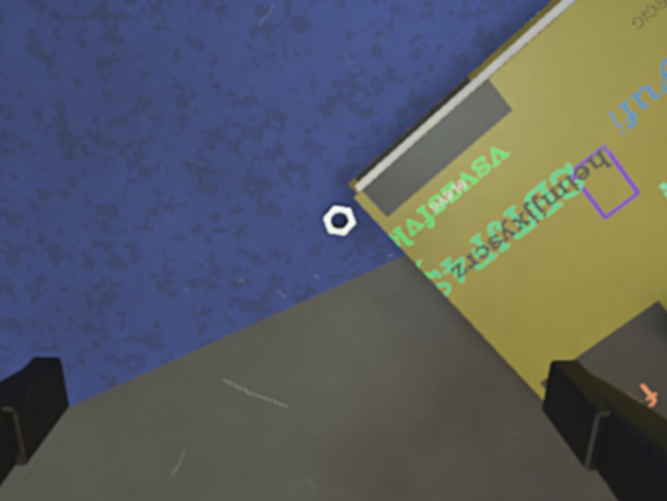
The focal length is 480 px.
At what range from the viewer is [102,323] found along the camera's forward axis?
179 mm

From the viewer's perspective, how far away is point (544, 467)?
0.23 metres

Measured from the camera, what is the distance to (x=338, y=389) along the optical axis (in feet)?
0.66

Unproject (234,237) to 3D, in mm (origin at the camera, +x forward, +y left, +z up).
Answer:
(171, 36, 5)

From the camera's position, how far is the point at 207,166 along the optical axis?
0.16m

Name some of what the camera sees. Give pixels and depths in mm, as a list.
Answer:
- book (631, 163): 154 mm
- nut (340, 227): 170 mm

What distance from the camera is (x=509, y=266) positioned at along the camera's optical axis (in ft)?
0.54

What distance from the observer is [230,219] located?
0.17 meters

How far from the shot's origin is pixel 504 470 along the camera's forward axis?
0.734ft

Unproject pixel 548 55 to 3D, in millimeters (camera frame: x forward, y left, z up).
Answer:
(140, -60, 55)

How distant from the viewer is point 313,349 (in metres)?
0.19
